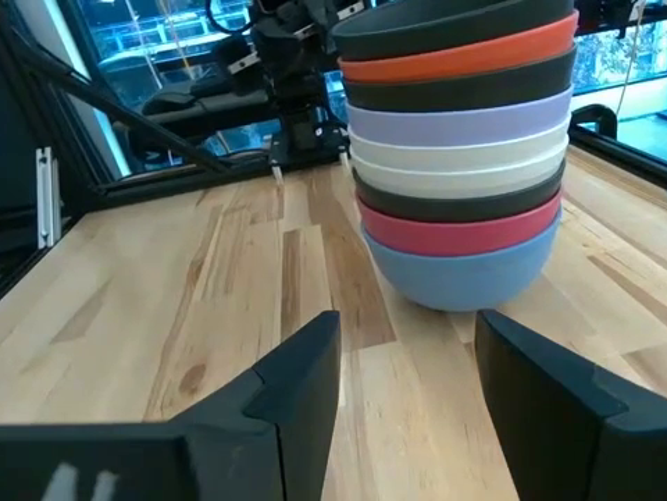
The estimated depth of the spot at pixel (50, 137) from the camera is 67.6 cm.
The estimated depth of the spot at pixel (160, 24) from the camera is 315.7 cm.
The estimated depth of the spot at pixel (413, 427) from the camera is 26.0 cm.
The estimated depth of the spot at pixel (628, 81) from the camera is 330.1 cm.
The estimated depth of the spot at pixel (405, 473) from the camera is 23.6 cm.
